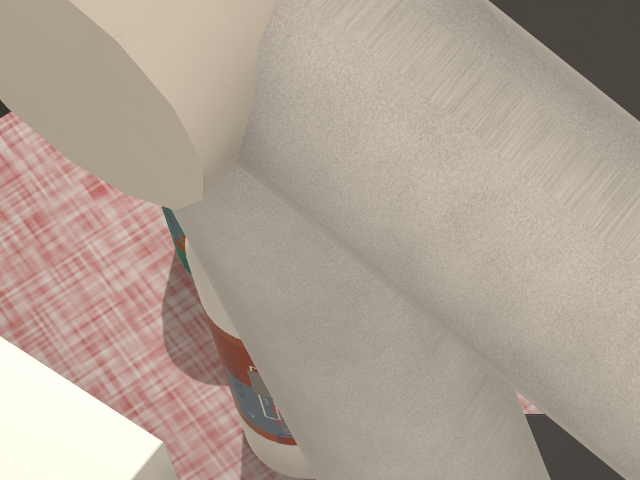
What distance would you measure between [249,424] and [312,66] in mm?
604

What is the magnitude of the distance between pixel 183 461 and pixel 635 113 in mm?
1016

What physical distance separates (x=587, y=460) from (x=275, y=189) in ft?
1.938

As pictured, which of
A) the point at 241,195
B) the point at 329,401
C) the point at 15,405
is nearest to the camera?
the point at 241,195

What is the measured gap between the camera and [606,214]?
666mm

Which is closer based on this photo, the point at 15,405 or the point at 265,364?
the point at 265,364

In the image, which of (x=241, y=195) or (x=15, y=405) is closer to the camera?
(x=241, y=195)

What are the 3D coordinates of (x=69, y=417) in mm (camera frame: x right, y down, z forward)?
(-132, 93, 1267)

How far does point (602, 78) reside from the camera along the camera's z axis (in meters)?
2.243

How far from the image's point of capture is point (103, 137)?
0.708 metres

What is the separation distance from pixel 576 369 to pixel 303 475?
62.1cm

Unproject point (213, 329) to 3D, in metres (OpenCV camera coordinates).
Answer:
(-0.052, 0.044, 1.179)

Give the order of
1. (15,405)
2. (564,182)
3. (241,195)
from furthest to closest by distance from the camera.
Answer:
(15,405) → (241,195) → (564,182)

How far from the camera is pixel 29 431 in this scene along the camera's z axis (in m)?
1.265

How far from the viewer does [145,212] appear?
138.5 centimetres

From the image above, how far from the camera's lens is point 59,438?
49.65 inches

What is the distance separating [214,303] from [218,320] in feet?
0.060

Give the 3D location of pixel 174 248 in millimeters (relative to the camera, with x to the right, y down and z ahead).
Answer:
(-83, 5, 1370)

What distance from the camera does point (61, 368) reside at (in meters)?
1.338

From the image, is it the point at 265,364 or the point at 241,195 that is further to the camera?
the point at 265,364

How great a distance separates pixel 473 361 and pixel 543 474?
105 mm

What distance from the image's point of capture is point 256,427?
1.250m

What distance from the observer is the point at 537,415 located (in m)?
1.278
